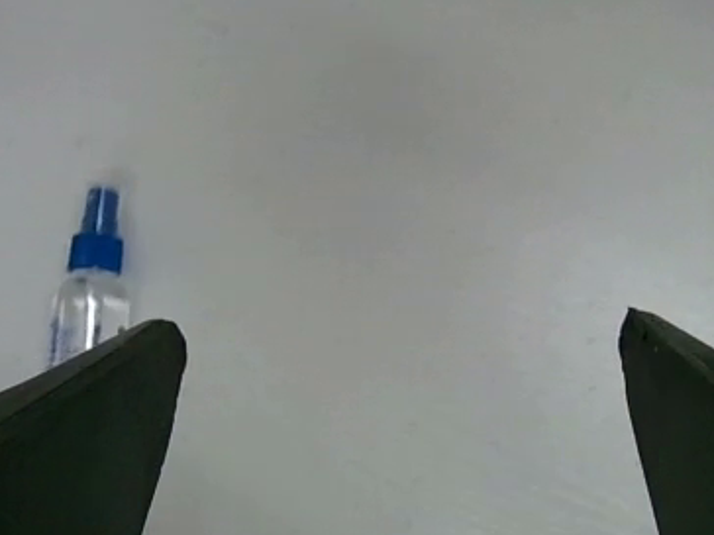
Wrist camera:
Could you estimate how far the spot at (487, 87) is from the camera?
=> roughly 37.2 centimeters
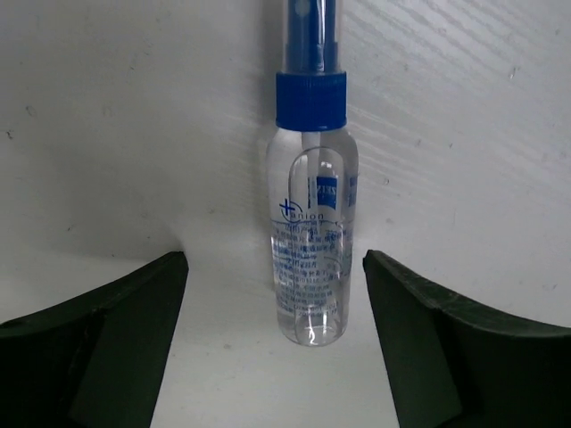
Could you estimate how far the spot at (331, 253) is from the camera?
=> roughly 13.7 centimeters
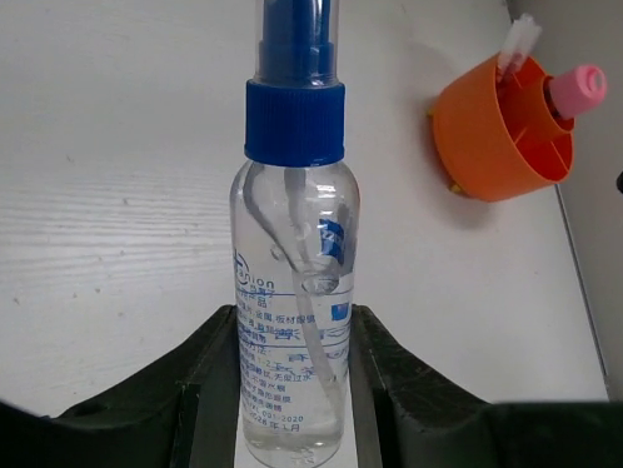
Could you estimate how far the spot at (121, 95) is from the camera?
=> roughly 34.1 centimeters
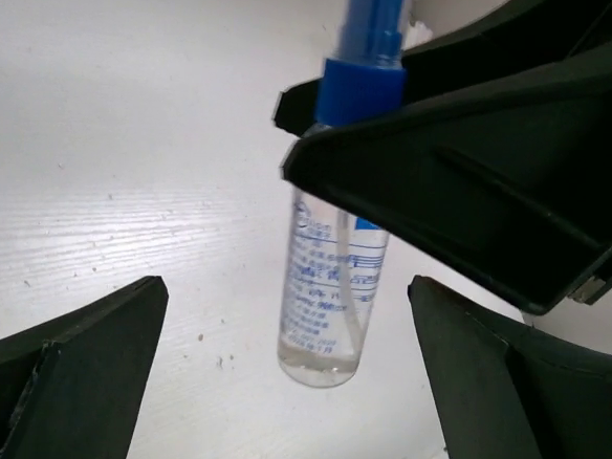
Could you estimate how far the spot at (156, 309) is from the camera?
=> roughly 14.0 centimeters
